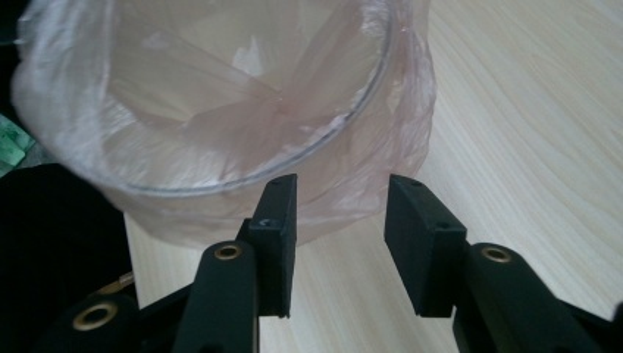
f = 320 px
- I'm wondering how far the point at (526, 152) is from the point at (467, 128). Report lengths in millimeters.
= 52
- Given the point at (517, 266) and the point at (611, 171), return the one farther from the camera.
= point at (611, 171)
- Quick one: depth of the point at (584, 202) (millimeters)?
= 253
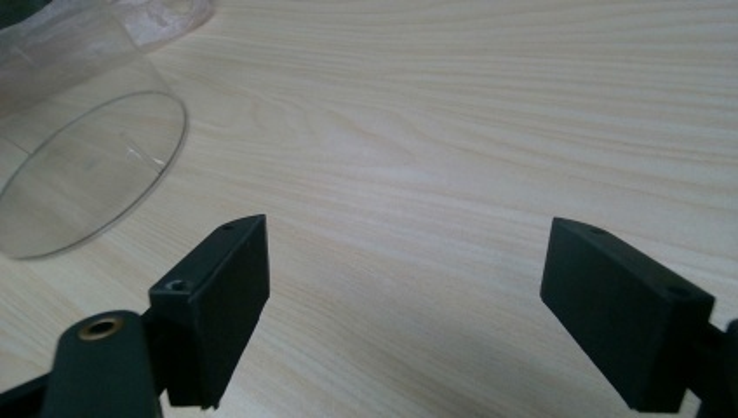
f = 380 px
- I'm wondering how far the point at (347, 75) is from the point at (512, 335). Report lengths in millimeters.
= 174
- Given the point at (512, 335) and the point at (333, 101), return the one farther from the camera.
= point at (333, 101)
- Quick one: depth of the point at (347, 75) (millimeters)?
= 231
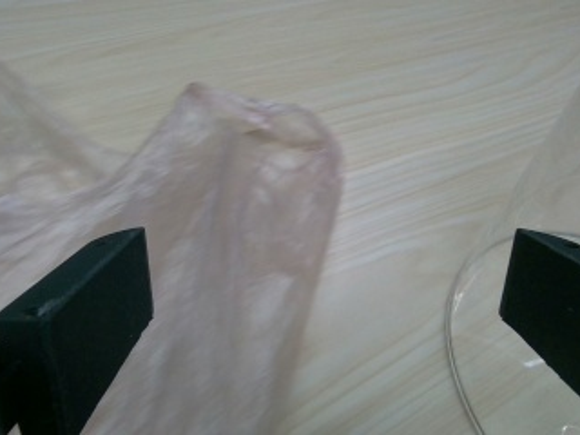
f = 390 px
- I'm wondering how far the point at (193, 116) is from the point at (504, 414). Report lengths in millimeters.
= 217
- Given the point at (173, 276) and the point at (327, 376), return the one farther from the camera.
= point at (173, 276)
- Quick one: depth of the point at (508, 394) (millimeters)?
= 148
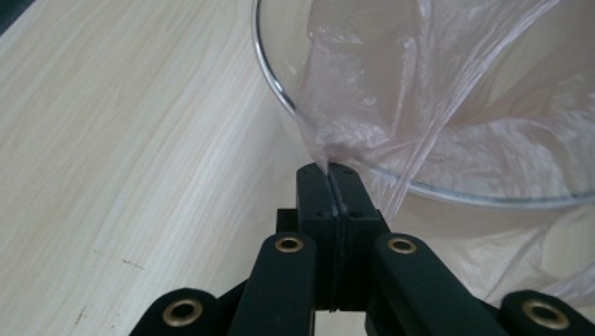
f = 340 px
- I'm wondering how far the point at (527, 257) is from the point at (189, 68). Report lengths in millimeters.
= 324
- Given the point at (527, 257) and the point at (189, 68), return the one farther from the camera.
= point at (189, 68)
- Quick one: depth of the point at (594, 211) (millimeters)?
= 244
